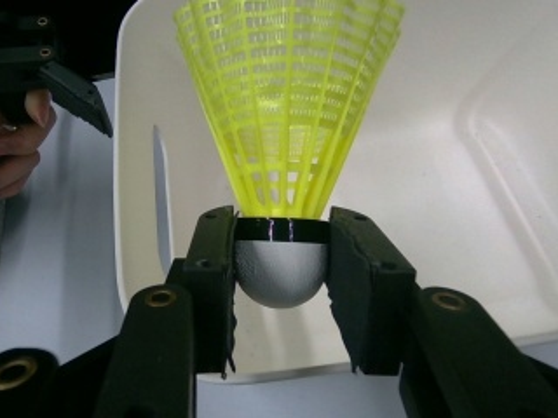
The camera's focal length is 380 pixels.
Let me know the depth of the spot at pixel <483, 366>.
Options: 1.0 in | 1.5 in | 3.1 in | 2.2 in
2.2 in
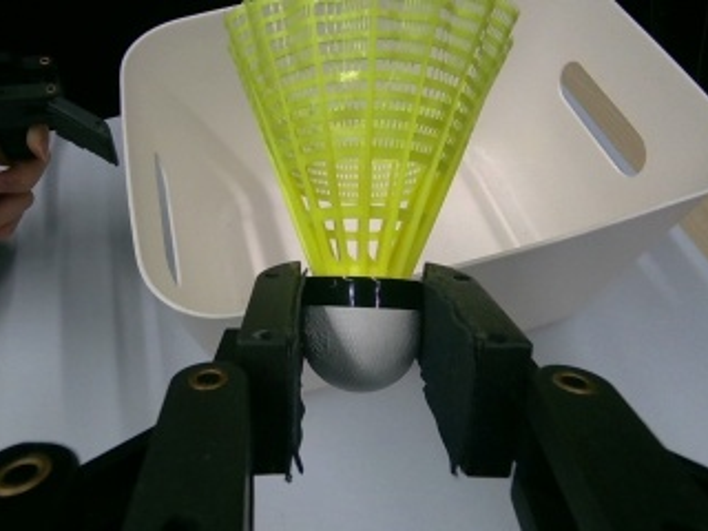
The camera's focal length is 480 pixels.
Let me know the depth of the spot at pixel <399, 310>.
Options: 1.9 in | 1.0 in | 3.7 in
3.7 in
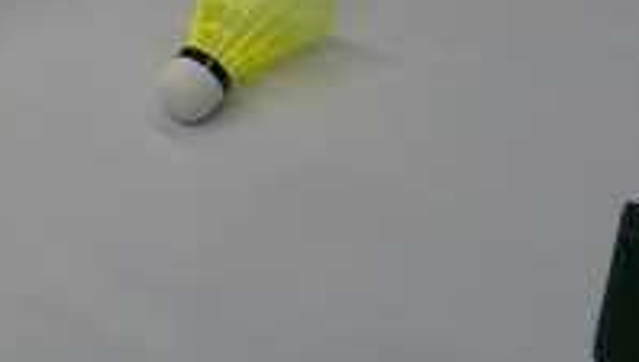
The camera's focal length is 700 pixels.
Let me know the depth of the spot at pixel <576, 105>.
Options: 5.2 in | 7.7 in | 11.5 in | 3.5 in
11.5 in
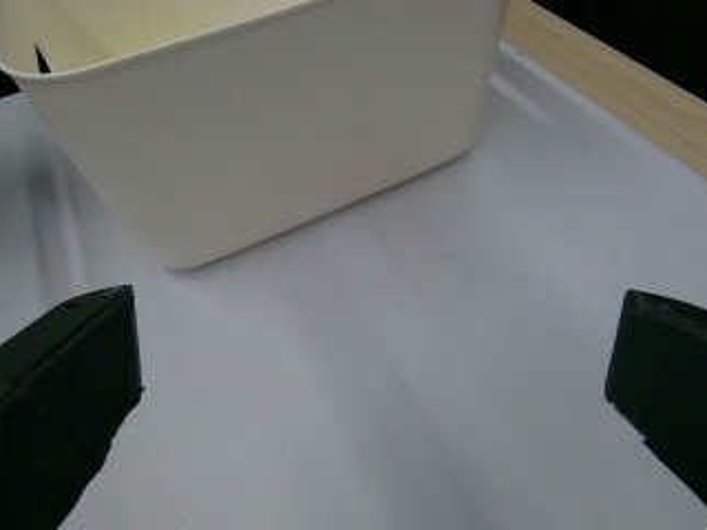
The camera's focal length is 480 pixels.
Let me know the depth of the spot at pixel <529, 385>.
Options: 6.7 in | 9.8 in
9.8 in
